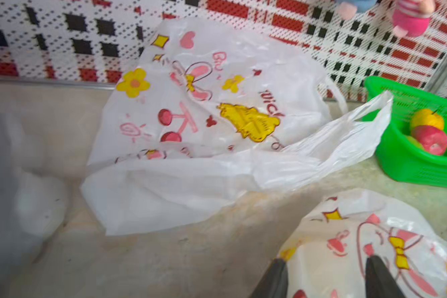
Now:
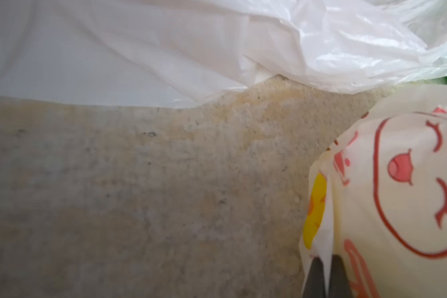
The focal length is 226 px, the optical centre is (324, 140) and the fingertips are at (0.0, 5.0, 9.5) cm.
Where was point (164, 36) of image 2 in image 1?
[191, 188]
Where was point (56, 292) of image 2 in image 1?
out of view
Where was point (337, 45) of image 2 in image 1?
[273, 175]
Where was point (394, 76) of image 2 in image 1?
[308, 179]
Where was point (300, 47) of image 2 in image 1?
[255, 181]
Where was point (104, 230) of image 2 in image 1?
[167, 294]
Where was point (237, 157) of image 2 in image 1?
[232, 242]
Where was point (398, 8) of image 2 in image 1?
[313, 138]
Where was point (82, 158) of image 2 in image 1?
[153, 258]
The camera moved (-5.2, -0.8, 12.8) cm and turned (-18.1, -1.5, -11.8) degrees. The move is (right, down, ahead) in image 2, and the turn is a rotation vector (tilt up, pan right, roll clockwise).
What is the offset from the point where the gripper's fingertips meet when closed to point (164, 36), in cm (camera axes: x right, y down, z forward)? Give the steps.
Same point in image 1: (191, 188)
Lens distortion: small, but non-square pixels can throw off triangulation
Depth: about 10.6 cm
Right of the camera: about -7.5 cm
Down from the camera: about -4.6 cm
Offset = (right, down, depth) - fingertips = (-7.5, -4.6, 10.6) - (0.0, 5.0, 9.5) = (-7.5, -9.6, 1.1) cm
If I closed now, would that point be between the fingertips? no
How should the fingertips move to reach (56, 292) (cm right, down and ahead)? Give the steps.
Same point in image 1: out of view, so can't triangulate
Depth: about 8.7 cm
Right of the camera: about -10.4 cm
Down from the camera: about 5.5 cm
Offset = (right, down, depth) - fingertips = (-10.4, 5.5, 8.7) - (0.0, 5.0, 9.5) = (-10.4, 0.5, -0.8) cm
If I closed now, would that point be between the fingertips? no
